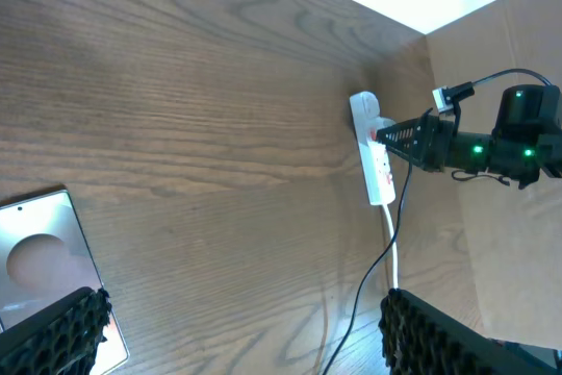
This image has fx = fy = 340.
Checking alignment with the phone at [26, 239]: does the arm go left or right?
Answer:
left
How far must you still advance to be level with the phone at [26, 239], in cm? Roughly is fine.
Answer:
15
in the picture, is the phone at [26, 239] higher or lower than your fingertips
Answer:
higher
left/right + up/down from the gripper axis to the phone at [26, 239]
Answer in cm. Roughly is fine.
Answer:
18 to the left and 8 down
